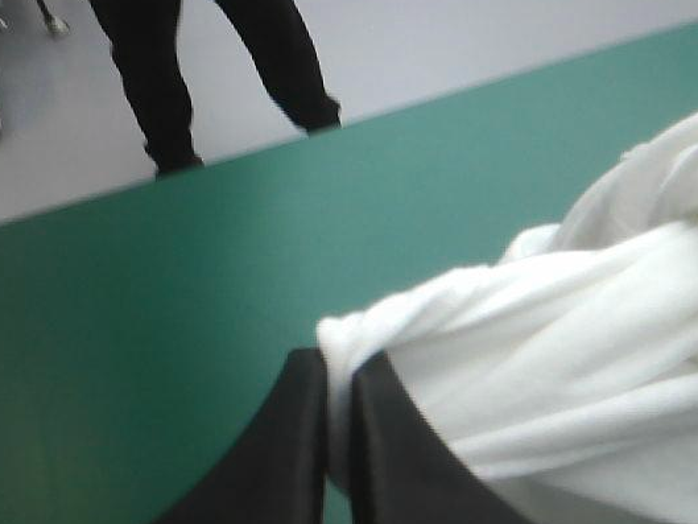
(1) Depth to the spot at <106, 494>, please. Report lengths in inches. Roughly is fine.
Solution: Around 21 in
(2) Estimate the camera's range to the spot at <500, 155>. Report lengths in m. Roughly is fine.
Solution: Around 0.73 m
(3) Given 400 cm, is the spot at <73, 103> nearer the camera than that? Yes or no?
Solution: Yes
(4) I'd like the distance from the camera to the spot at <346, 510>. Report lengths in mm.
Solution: Around 500 mm
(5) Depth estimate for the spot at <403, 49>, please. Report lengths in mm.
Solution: Around 2074 mm
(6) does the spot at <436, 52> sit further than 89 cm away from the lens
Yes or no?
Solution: Yes
